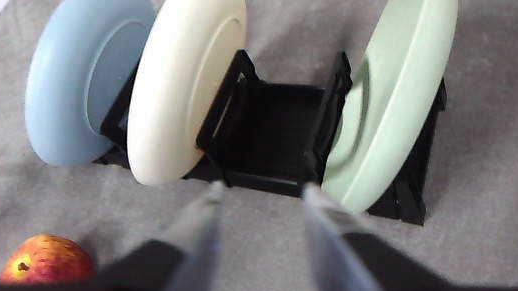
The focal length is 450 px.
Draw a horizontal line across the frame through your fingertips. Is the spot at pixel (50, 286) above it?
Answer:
No.
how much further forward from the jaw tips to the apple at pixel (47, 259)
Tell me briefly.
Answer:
About 7.9 inches.
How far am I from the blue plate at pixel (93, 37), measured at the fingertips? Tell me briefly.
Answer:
Around 11.8 inches, I'd say.
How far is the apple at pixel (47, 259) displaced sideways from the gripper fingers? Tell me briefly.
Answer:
7.3 inches to the left.
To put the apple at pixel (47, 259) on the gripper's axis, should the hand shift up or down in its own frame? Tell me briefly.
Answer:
It's down.
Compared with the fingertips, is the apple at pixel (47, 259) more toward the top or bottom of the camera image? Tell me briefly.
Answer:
The apple at pixel (47, 259) is nearer the bottom of the camera image than the fingertips.
